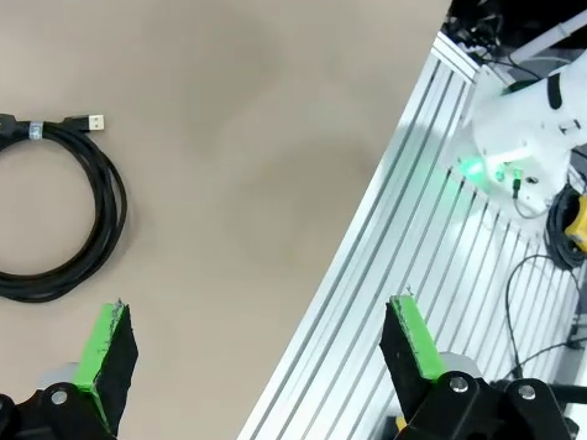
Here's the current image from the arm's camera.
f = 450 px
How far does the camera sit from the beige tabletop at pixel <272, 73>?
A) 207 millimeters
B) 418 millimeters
B) 418 millimeters
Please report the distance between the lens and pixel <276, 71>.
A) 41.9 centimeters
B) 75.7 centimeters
A) 41.9 centimeters
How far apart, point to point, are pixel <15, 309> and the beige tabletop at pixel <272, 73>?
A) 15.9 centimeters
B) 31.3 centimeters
B) 31.3 centimeters
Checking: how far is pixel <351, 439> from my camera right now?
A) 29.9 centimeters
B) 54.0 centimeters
B) 54.0 centimeters
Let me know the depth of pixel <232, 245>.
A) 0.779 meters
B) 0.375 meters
B) 0.375 meters
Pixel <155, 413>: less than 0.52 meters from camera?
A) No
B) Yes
B) Yes
